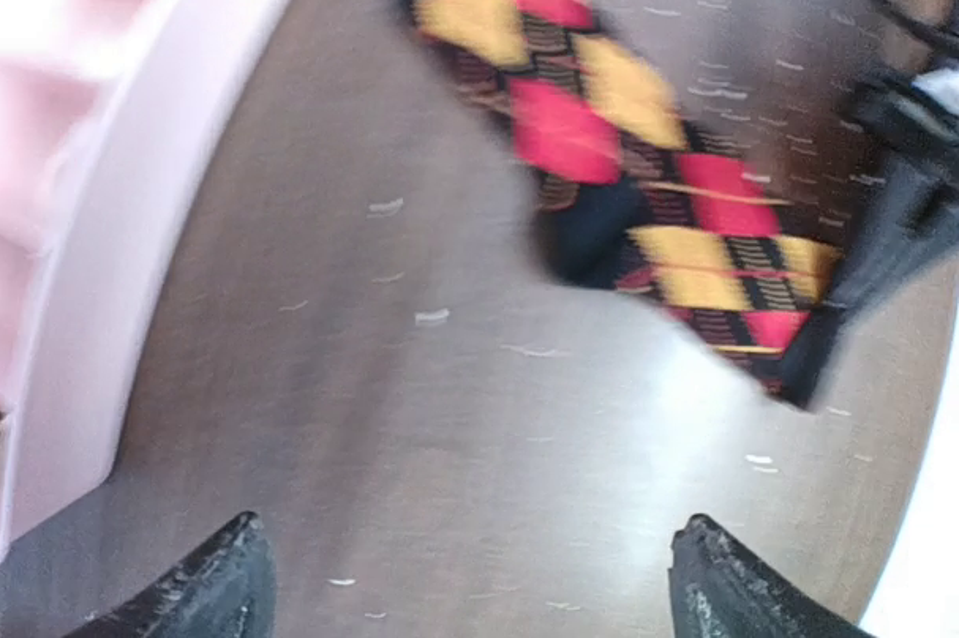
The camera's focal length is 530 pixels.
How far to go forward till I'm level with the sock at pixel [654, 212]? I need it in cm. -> 14.0 cm forward.
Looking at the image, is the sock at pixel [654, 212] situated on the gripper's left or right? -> Should be right.
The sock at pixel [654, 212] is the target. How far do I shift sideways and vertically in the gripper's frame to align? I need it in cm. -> It's 7.5 cm right and 2.4 cm up in the gripper's frame.
